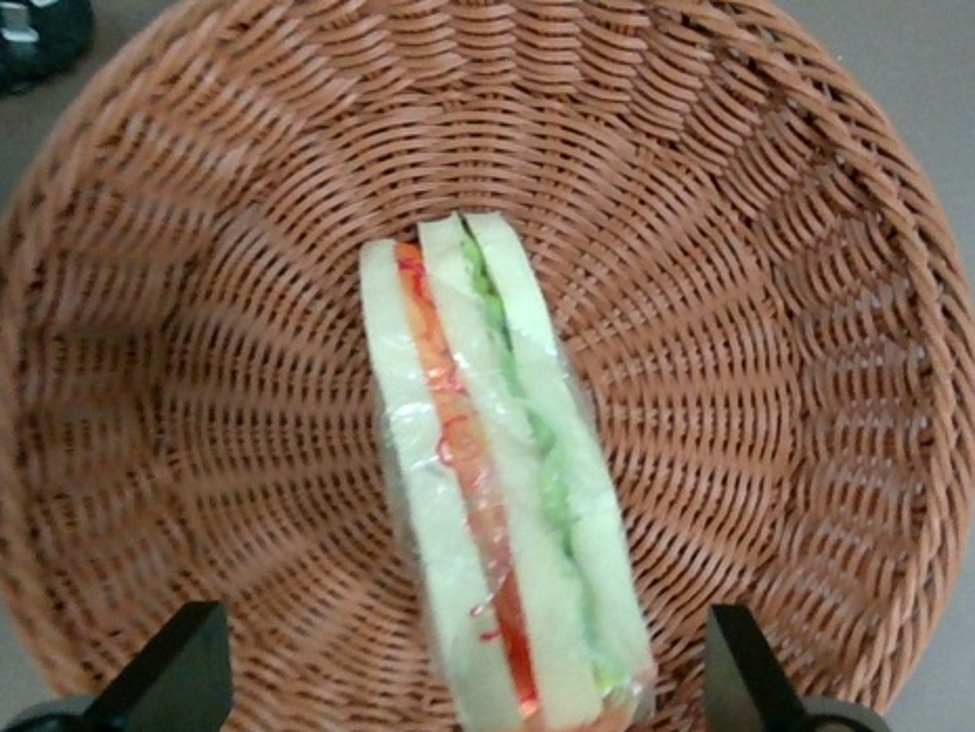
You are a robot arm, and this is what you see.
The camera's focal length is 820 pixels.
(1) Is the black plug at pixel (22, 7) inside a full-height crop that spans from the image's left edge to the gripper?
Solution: yes
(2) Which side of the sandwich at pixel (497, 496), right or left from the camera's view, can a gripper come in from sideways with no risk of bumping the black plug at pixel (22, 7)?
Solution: right
